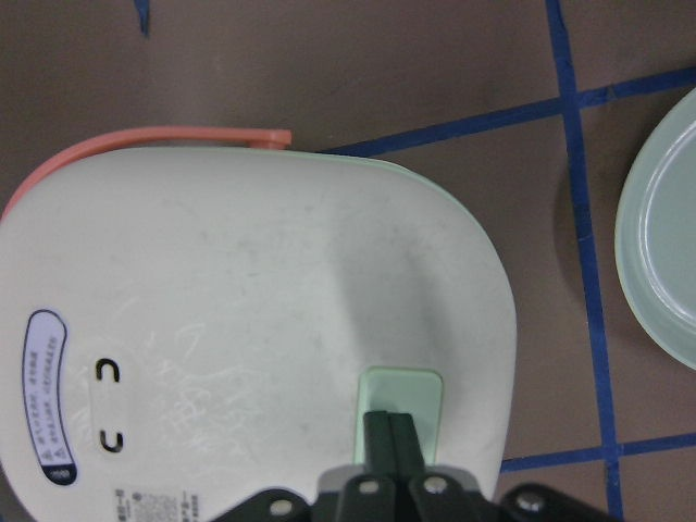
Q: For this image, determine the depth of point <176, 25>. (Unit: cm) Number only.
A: 31.3
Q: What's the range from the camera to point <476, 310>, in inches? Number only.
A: 6.1
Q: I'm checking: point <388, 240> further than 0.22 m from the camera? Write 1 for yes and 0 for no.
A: 0
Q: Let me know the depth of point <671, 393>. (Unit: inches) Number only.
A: 13.3
